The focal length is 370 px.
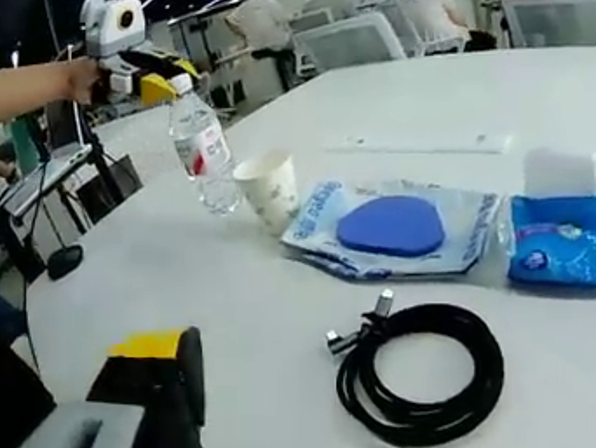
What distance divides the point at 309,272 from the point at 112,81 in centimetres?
30.4

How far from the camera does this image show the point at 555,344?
0.652 ft

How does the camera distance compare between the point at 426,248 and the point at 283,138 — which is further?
the point at 283,138

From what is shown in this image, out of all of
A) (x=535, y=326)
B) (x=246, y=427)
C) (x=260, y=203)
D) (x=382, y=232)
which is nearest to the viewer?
(x=535, y=326)

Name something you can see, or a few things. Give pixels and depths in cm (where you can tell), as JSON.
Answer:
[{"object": "coiled black cable", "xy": [419, 370]}, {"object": "clear pouch", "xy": [392, 227]}, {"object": "clear wrapper", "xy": [582, 173]}, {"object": "paper cup", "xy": [272, 192], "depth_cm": 41.3}, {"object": "blue tissue pack", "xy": [589, 237], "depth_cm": 21.7}]

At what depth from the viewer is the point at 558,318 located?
212 millimetres

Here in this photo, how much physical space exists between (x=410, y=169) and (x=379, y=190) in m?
0.087

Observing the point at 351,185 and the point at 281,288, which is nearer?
the point at 281,288

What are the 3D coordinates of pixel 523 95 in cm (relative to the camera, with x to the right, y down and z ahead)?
(39.7, -22.9, 54.1)

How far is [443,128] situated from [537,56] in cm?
45.9

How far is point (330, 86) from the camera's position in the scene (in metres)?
1.039

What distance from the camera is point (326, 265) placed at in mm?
361

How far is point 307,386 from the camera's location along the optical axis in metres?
0.267

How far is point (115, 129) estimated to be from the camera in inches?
91.80

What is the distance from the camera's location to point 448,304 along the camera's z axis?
0.273m

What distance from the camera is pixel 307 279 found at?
14.46 inches

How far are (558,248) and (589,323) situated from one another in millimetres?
65

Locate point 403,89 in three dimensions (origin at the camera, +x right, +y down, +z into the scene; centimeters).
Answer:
(23.2, -30.5, 77.2)
